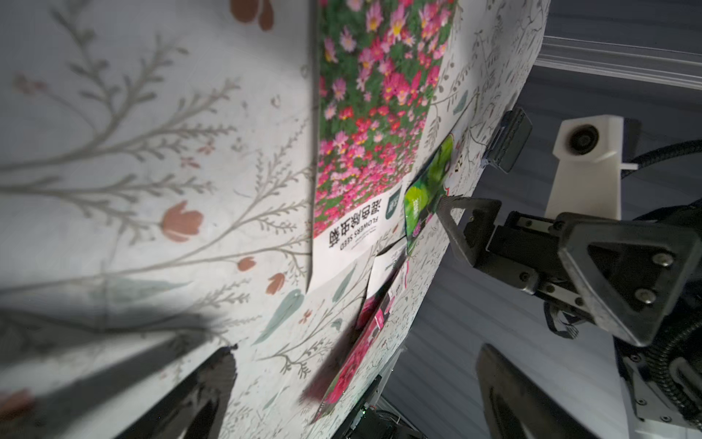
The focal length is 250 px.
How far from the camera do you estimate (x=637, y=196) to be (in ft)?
1.573

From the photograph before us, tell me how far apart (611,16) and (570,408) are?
2.422ft

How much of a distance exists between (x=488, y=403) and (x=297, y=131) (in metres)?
0.111

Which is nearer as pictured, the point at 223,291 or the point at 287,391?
the point at 223,291

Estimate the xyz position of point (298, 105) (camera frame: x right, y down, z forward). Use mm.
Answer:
(-18, -36, 84)

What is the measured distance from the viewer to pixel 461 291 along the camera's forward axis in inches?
26.22

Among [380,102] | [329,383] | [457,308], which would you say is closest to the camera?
[380,102]

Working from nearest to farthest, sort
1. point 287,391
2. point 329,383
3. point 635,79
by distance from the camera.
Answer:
point 287,391 → point 329,383 → point 635,79

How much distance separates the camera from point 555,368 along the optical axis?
570 millimetres

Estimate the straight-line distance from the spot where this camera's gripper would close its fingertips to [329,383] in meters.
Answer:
0.207

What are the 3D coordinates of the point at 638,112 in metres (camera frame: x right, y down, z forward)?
(0.555, -0.193, 0.474)

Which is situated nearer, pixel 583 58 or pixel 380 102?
pixel 380 102

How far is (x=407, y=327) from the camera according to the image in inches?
25.47

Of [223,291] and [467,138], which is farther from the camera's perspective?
[467,138]

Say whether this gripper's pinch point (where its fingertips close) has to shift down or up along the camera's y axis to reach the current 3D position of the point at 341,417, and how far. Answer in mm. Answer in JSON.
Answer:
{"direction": "down", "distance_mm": 263}

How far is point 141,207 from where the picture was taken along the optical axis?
2.36 inches

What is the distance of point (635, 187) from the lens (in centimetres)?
48.0

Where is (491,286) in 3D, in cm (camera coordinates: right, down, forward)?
(36.0, 16.1, 62.7)

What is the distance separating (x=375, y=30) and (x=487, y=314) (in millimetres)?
706

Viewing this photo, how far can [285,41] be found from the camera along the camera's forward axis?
0.072 metres

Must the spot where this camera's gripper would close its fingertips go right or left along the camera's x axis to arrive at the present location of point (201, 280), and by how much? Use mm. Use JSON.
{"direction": "left", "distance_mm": 50}

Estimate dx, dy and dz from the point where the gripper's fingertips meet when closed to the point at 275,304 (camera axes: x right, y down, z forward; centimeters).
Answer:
(-3.7, -1.1, 2.8)

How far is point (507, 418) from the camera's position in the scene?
0.079 m

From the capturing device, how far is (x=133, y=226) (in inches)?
2.37

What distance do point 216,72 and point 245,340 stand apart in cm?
10.5

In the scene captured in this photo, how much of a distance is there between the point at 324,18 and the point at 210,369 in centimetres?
11.3

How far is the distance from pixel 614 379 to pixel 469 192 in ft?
1.563
